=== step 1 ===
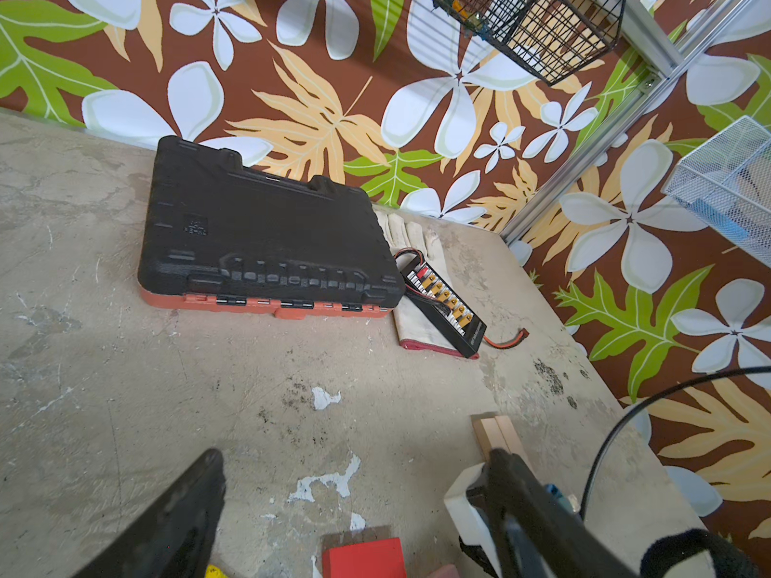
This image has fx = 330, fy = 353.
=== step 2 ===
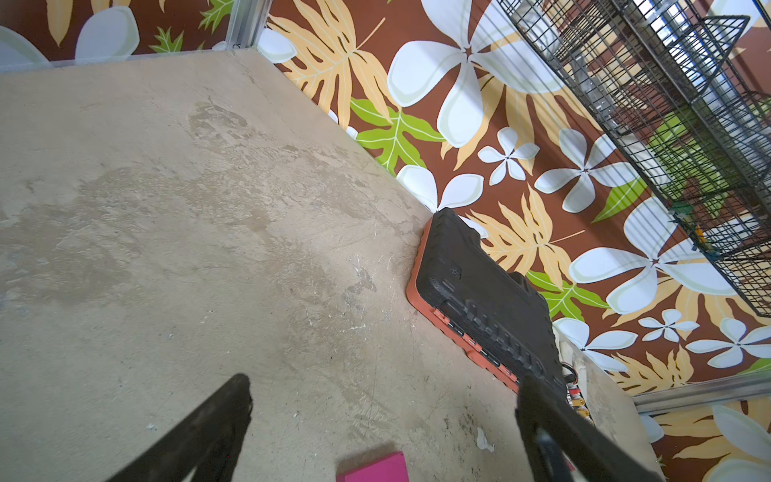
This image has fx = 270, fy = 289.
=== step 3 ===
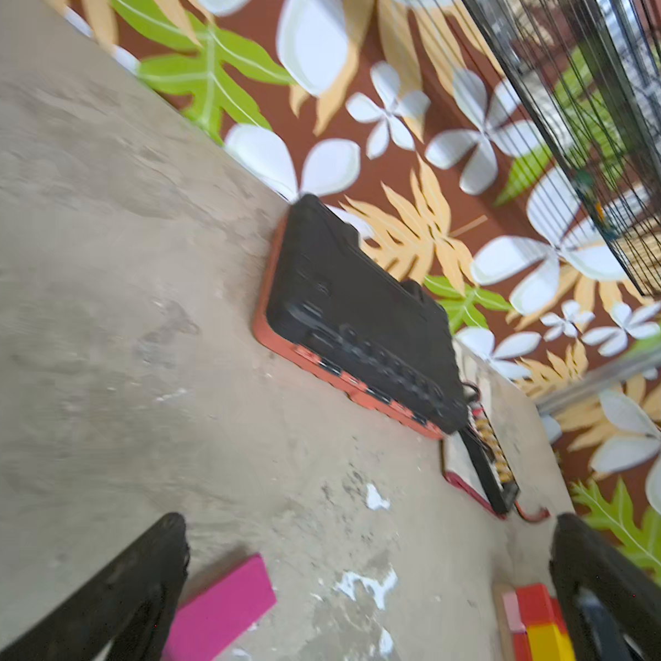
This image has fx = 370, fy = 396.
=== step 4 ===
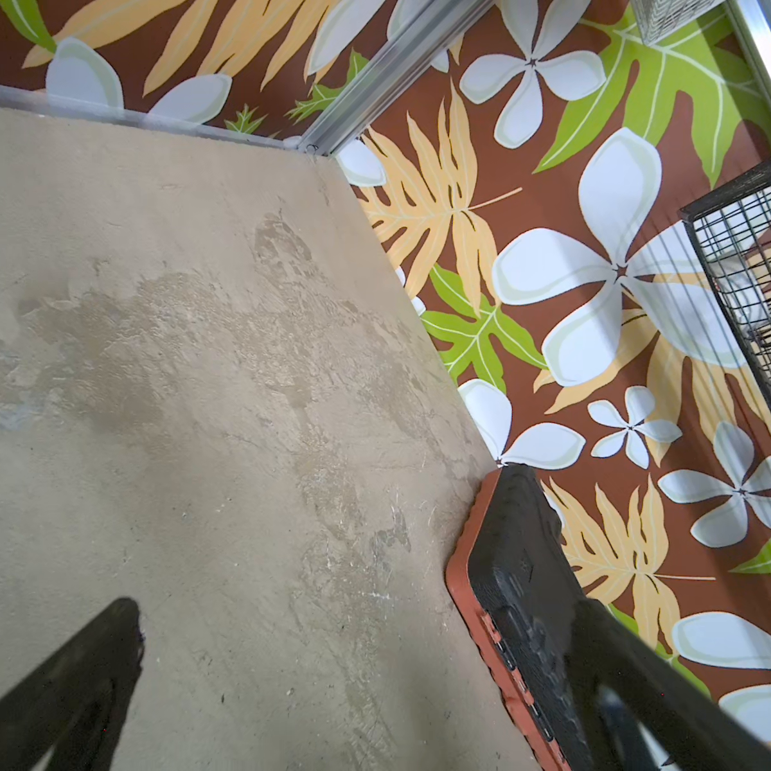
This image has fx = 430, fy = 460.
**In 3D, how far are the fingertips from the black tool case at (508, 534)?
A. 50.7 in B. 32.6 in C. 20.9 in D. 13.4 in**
D

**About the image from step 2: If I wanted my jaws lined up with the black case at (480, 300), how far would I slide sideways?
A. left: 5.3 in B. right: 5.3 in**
B

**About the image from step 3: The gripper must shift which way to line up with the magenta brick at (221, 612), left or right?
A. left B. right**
A

